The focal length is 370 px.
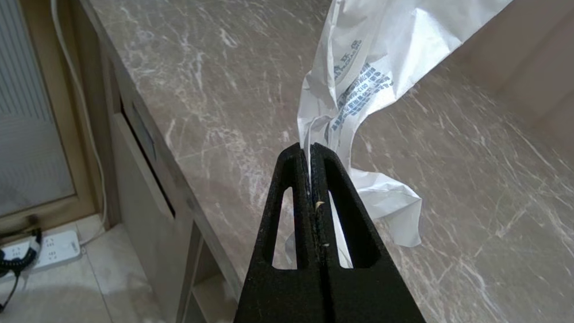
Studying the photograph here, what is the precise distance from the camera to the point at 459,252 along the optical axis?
0.39 meters

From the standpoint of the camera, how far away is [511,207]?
45.0 centimetres

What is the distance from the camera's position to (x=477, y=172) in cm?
47.3

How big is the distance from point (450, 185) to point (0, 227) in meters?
1.14

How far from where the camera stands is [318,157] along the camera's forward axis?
11.7cm

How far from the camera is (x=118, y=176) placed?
37.10 inches

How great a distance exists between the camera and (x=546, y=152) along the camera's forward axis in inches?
21.56

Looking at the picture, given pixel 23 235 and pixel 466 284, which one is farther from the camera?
pixel 23 235

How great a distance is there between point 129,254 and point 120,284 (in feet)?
0.30

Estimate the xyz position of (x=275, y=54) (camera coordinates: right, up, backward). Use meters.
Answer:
(-0.016, 0.144, -0.501)

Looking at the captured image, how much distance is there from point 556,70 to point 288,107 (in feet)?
1.28

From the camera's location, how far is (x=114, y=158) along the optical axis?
90.7 centimetres

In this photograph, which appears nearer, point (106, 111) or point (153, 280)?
point (106, 111)

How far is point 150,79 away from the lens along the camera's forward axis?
1.330ft

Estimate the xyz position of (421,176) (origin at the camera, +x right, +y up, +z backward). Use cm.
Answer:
(15.7, -1.8, -43.8)

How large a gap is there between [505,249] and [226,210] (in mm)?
307

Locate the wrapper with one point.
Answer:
(366, 75)

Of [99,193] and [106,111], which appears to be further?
[99,193]
